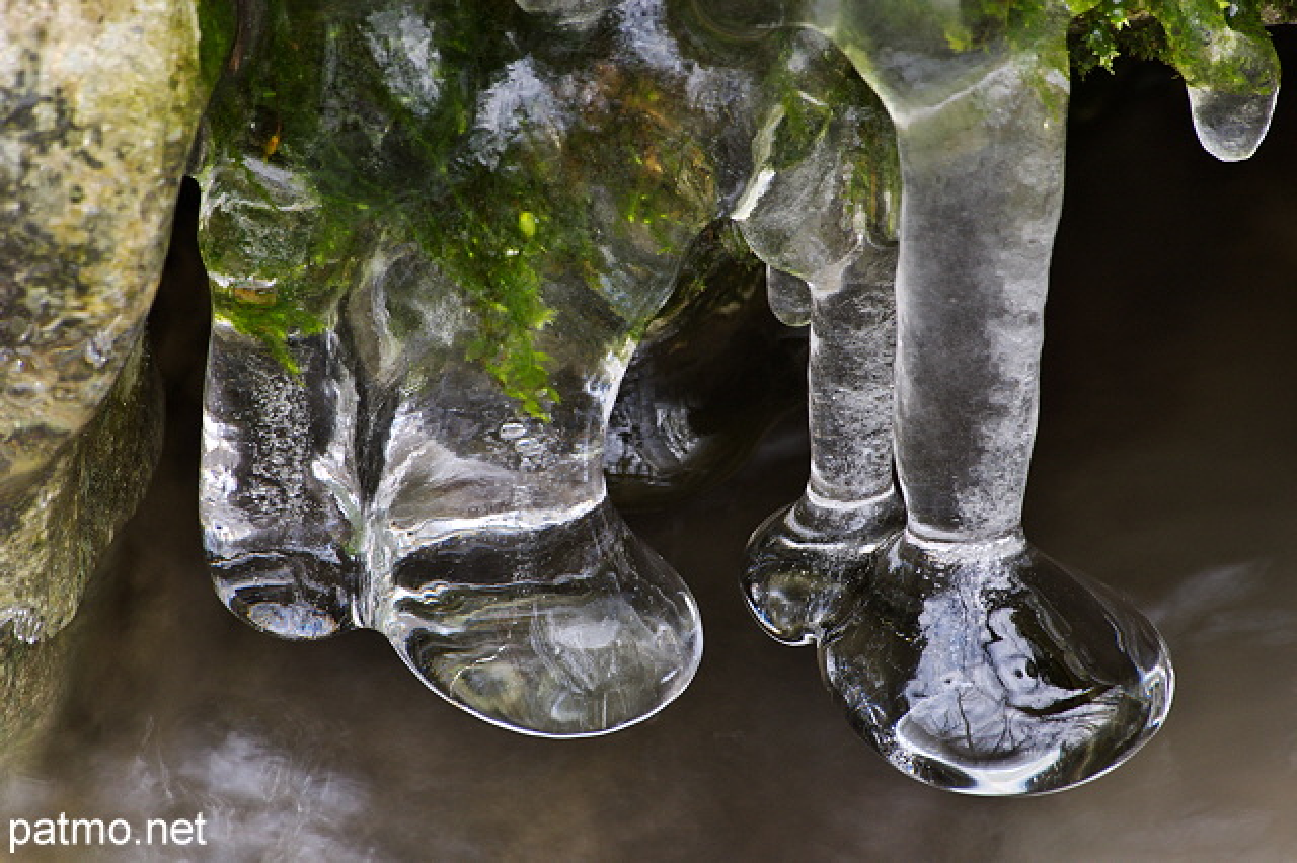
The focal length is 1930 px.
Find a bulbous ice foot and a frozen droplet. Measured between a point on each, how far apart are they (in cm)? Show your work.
Bulbous ice foot: at (996, 671), depth ≈ 32.6 cm
Frozen droplet: at (1231, 120), depth ≈ 33.3 cm
Difference across the image ≈ 10.3 cm
Depth difference = 33.3 - 32.6 = 0.7 cm
Total distance = √(difference across the image² + depth difference²) = √(10.3² + 0.7²) = 10.3 cm
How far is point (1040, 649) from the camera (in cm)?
32.6
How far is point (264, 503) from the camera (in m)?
0.342
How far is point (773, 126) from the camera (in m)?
0.315
